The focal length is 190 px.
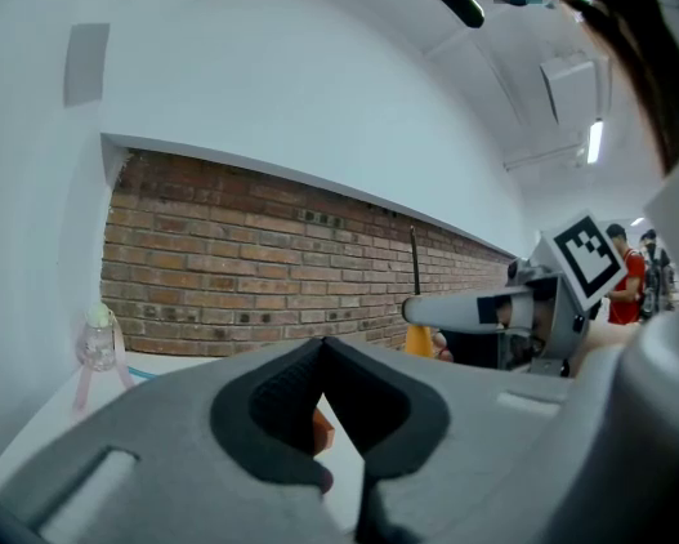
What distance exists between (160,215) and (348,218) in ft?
2.460

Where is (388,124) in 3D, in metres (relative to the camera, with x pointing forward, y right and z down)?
(0.814, 0.264, -0.742)

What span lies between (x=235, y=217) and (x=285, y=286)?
31.9cm

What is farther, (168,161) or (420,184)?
(420,184)

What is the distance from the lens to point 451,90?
1.374 metres

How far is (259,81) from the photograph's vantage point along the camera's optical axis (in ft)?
1.491

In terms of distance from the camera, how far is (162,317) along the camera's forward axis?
19.60 inches

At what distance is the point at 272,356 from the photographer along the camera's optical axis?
3.43 inches

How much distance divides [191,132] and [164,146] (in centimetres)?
9.9

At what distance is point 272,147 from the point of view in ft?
1.704

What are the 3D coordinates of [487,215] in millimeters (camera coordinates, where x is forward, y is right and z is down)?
(1654, 1491, -516)

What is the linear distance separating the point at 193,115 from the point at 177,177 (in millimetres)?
218

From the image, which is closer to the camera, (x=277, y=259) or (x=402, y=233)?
(x=277, y=259)

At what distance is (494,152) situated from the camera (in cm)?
207.3

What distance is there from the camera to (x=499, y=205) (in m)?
1.972

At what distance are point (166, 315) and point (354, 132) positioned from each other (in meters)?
1.000

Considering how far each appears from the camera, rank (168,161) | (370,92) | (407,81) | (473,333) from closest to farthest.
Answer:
(473,333) → (168,161) → (370,92) → (407,81)

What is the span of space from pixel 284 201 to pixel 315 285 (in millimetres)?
362

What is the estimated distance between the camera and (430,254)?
1.268 metres

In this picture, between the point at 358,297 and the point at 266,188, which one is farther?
the point at 358,297

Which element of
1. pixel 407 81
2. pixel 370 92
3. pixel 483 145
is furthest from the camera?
pixel 483 145

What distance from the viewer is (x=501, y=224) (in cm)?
202.2

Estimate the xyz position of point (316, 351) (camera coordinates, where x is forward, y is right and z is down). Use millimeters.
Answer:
(103, -12, 43)
